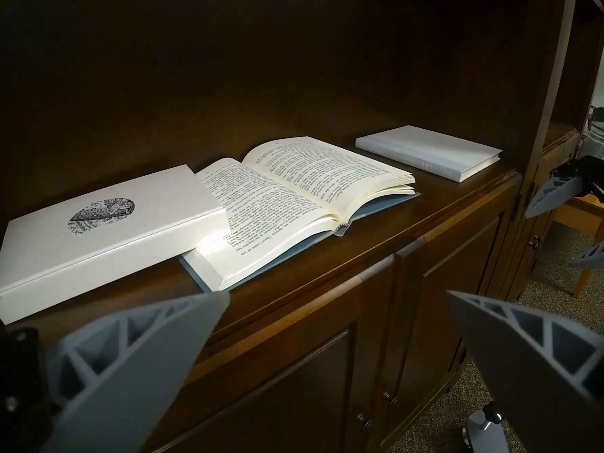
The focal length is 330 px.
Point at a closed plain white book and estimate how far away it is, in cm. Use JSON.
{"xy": [428, 150], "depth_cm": 63.8}
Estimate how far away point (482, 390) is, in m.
1.00
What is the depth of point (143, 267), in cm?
30.8
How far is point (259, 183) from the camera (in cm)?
43.9
